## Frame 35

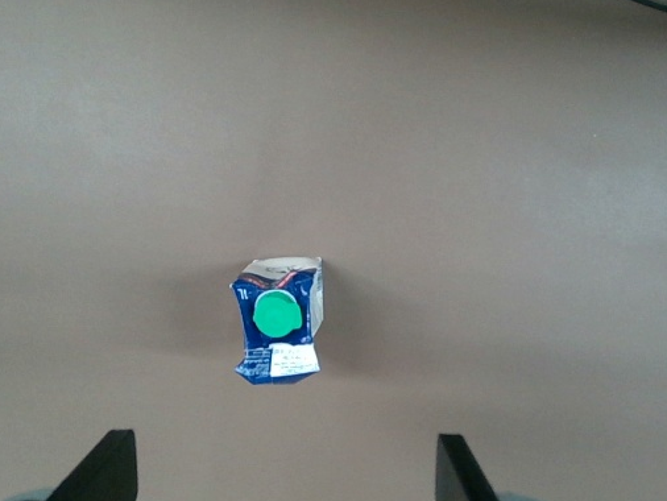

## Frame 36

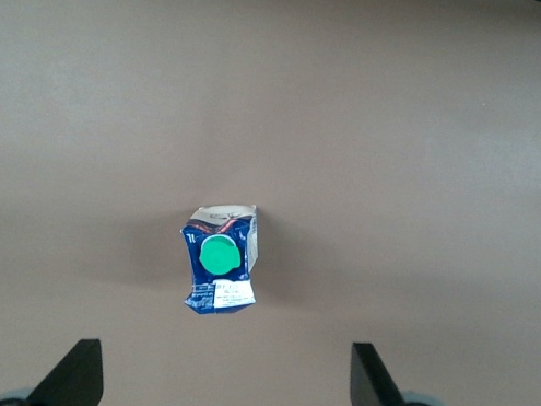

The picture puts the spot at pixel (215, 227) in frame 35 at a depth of 21.8 inches.
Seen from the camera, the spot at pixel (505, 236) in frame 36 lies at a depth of 22.4 inches.
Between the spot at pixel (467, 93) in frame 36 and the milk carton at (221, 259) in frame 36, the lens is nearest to the milk carton at (221, 259) in frame 36.
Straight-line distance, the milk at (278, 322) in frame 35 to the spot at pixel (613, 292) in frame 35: 15.9 inches.
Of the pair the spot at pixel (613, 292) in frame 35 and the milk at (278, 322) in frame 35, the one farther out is the spot at pixel (613, 292) in frame 35.
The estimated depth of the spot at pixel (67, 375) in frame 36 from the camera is 4.8 inches.
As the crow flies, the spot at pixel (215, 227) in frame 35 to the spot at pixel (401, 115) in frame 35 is 9.2 inches.
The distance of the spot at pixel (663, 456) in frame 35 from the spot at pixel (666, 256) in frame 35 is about 9.1 inches.
